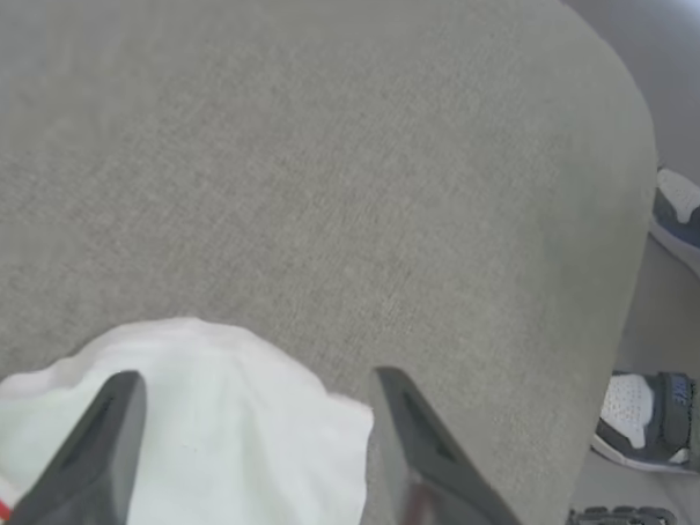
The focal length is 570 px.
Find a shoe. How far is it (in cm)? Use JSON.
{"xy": [641, 438], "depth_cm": 69.3}
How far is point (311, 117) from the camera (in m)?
0.250
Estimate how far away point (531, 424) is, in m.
0.256
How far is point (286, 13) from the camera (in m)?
0.267
